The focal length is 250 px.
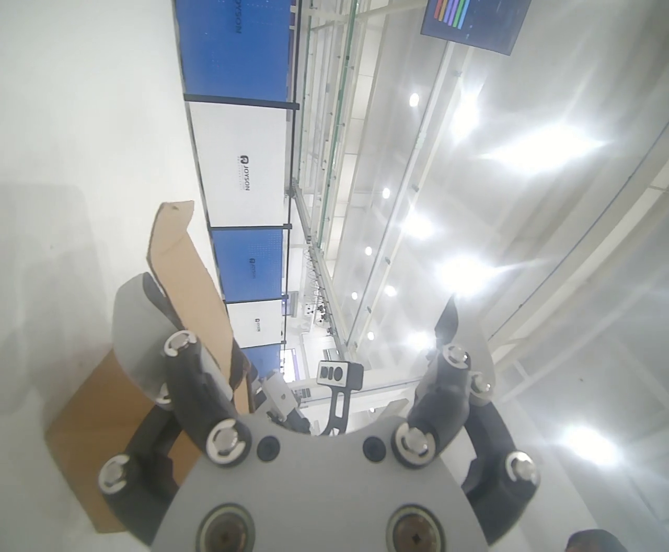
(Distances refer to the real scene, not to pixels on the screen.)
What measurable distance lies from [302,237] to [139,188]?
6575 mm

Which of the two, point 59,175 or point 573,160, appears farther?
point 573,160

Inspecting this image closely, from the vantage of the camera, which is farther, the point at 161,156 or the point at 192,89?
the point at 192,89

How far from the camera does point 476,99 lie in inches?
138.68

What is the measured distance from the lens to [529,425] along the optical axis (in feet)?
15.354

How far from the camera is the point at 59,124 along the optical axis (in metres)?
0.125

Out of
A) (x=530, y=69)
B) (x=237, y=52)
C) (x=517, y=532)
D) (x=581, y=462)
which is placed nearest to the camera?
(x=237, y=52)

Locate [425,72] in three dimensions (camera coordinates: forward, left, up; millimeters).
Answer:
(3636, -1517, 3087)

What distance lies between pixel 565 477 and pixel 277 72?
744.5 cm

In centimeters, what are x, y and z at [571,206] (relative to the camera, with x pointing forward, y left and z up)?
(357.2, -375.3, 105.7)

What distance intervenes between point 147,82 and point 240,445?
0.359 metres

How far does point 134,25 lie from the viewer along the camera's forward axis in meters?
0.210

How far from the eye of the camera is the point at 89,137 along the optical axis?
155 millimetres

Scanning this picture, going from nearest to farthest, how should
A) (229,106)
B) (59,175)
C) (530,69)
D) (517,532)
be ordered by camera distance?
(59,175)
(229,106)
(530,69)
(517,532)

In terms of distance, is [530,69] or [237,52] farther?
[530,69]

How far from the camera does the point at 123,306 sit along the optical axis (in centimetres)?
8.6

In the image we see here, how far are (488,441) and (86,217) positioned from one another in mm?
234

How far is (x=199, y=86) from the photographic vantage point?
89.22 inches

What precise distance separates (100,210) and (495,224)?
5.197 metres

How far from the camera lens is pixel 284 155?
9.229 feet

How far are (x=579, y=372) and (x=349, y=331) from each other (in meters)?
5.020

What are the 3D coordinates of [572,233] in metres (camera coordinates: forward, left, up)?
(3.726, -3.915, 0.668)

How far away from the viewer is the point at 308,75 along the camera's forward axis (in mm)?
5019
